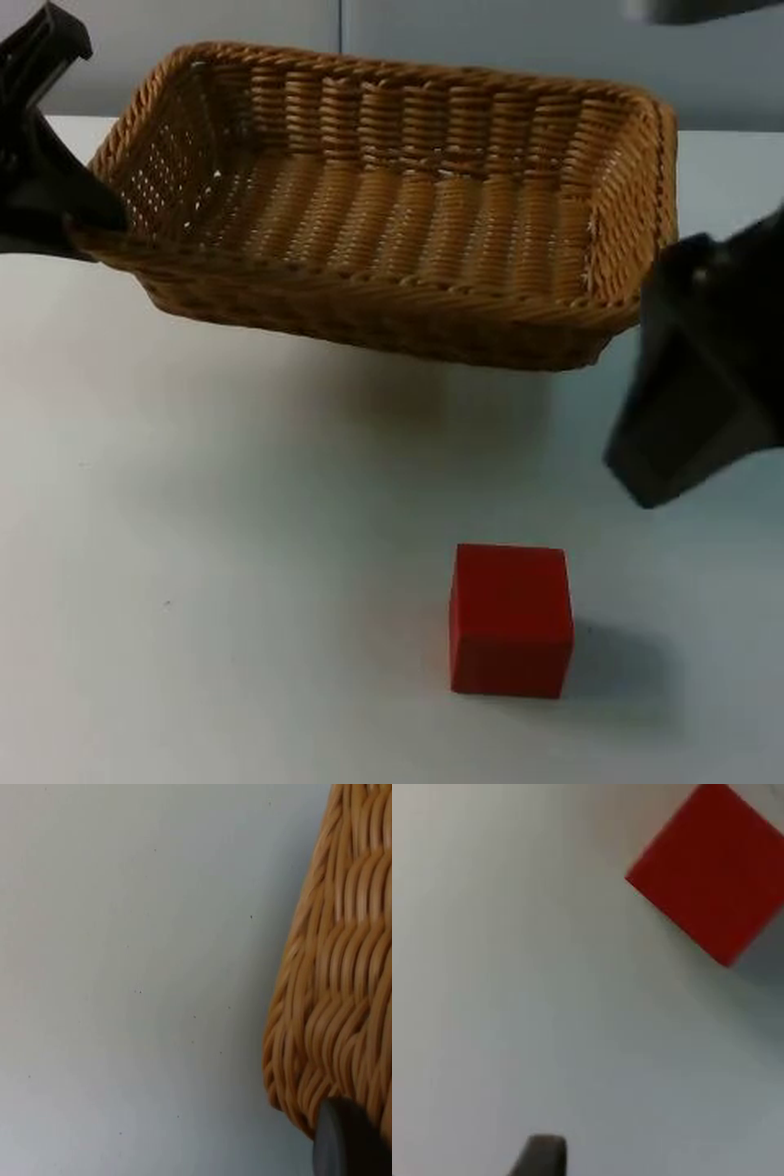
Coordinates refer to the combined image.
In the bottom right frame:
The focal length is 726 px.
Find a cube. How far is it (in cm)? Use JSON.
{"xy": [720, 867], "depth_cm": 25.9}
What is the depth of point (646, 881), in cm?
26.4
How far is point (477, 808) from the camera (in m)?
0.319
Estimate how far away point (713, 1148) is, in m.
0.322
